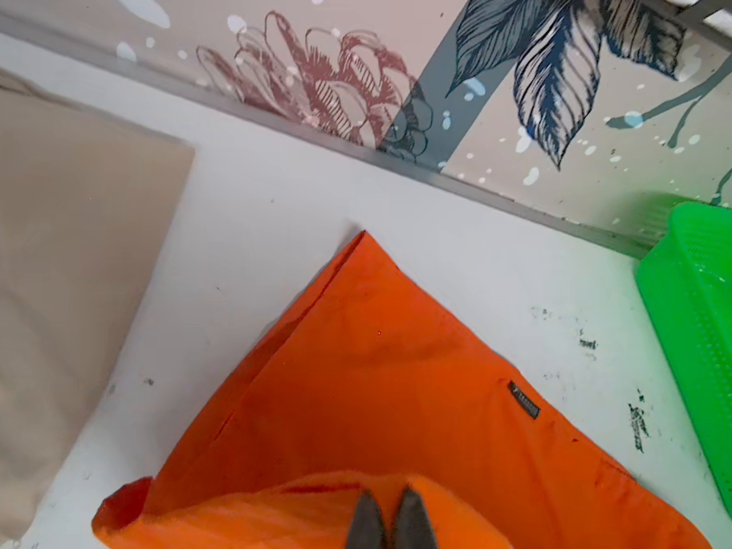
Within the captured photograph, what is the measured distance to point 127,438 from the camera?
1.274 ft

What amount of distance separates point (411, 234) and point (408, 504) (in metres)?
0.49

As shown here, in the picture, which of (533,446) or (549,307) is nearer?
(533,446)

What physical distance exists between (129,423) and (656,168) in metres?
0.63

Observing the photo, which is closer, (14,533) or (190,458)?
(14,533)

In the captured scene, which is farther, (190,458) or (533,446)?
(533,446)

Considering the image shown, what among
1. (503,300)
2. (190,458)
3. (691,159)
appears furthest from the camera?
(691,159)

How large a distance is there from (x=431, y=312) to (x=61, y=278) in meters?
0.32

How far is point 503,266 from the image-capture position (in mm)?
615

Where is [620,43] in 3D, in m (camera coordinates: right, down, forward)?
(0.259, -0.220, 0.518)

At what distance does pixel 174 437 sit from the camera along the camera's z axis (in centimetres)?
40.1

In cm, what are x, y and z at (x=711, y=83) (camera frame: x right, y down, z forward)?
(37.5, -19.4, 55.3)

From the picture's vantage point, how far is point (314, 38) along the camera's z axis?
0.52 m

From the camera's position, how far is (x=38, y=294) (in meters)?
0.38

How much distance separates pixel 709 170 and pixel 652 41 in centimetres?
22.9

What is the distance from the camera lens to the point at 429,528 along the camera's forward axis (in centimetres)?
8.9

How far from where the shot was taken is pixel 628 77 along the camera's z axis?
55.1cm

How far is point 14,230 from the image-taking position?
37.8 centimetres

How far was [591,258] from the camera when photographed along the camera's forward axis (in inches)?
27.13

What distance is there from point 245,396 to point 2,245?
0.19m

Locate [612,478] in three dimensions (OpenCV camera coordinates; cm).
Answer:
(23.9, 18.1, 54.0)

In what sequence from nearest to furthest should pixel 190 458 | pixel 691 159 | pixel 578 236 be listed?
pixel 190 458, pixel 691 159, pixel 578 236

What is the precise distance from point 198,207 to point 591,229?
54.2 cm
